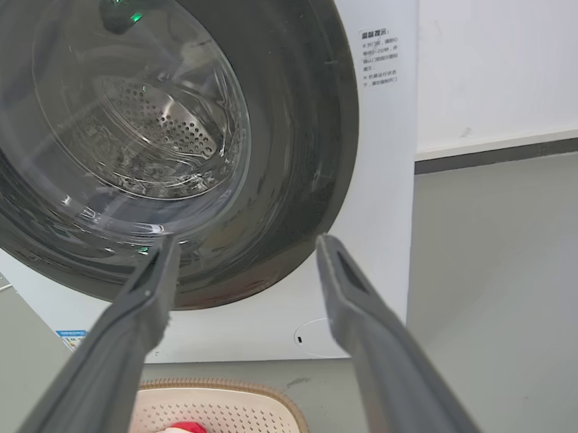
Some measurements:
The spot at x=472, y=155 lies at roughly 1047 mm from the camera.
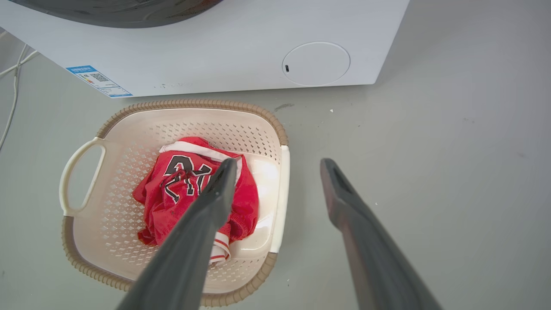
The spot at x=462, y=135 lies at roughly 371 mm from the camera.
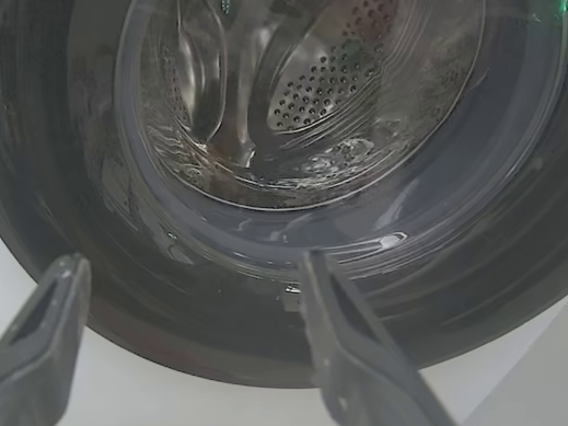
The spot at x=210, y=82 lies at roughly 409 mm from the camera.
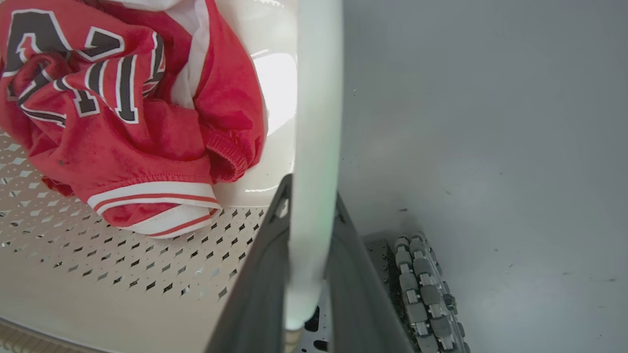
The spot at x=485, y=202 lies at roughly 265 mm from the camera.
